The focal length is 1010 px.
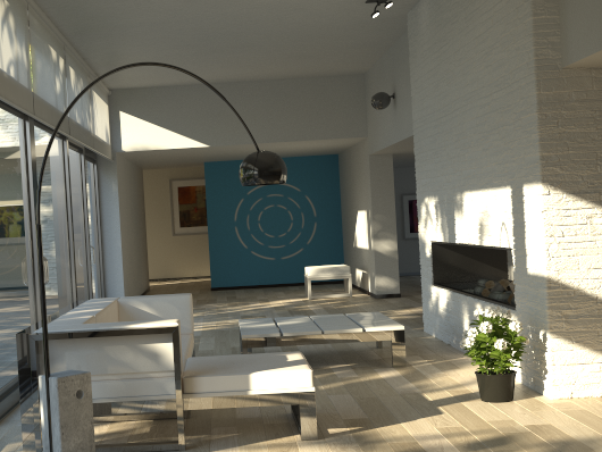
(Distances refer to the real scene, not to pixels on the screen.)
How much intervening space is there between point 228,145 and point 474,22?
266 inches

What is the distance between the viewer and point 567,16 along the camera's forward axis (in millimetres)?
6008

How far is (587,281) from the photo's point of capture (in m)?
6.16

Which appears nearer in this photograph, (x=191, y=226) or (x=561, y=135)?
(x=561, y=135)

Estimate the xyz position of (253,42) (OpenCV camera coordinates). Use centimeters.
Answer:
(-51, -195, 1076)

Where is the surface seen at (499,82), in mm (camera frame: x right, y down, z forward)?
(1300, -950, 6865)

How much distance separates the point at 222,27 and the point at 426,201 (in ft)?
8.50

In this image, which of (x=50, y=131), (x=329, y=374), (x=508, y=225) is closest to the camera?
(x=508, y=225)

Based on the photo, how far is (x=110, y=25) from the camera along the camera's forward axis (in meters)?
9.27

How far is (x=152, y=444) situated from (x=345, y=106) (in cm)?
920

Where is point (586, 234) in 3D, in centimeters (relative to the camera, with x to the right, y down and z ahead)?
(167, 5, 616)

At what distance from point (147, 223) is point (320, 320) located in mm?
12953

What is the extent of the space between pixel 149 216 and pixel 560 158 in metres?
15.4

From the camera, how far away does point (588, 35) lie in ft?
18.7

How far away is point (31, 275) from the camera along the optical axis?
7659mm

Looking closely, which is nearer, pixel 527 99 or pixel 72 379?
pixel 72 379

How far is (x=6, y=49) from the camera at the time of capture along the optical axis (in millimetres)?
6891

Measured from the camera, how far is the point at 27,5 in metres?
7.84

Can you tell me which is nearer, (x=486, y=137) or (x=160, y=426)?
(x=160, y=426)

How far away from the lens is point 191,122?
537 inches

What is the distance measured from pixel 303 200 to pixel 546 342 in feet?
36.7

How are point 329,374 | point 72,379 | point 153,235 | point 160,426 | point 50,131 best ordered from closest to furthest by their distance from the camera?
point 72,379, point 160,426, point 329,374, point 50,131, point 153,235

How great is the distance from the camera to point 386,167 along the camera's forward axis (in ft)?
45.4
